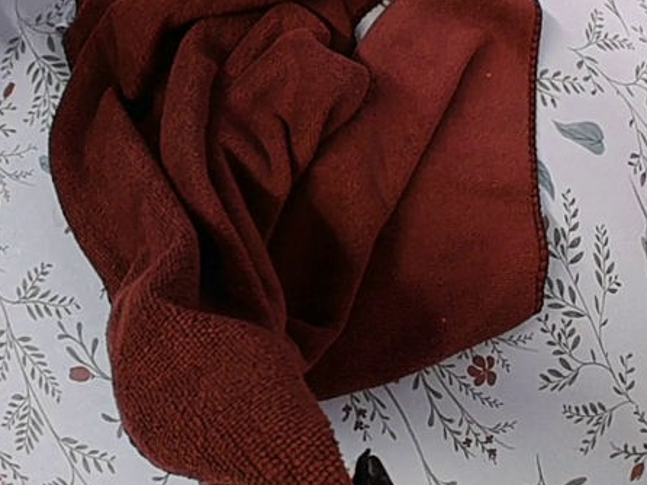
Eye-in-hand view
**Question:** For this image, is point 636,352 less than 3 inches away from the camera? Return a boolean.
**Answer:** False

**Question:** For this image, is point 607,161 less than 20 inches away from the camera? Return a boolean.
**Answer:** True

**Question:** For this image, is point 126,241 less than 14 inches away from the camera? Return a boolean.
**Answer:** True

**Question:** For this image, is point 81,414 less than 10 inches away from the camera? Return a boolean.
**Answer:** True

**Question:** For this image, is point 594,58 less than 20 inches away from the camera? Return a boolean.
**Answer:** True

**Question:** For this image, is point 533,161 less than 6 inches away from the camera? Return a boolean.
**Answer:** False

